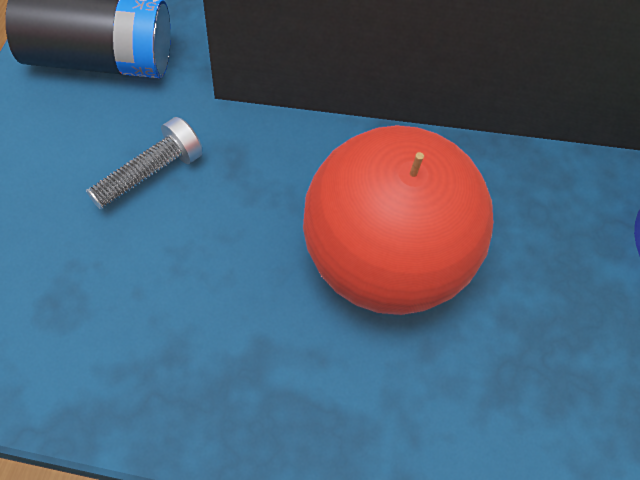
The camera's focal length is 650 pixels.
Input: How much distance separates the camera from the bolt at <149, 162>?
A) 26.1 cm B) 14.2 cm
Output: A) 26.1 cm
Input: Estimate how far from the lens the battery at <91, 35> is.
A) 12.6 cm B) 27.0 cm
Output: B) 27.0 cm
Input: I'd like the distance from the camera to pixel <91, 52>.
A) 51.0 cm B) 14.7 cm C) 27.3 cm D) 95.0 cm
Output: C) 27.3 cm
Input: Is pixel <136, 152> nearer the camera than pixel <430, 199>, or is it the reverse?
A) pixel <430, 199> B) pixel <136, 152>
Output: A) pixel <430, 199>
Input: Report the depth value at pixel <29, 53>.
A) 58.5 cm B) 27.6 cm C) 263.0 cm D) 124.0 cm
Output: B) 27.6 cm
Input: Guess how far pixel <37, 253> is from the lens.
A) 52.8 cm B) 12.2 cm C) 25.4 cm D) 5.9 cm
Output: C) 25.4 cm
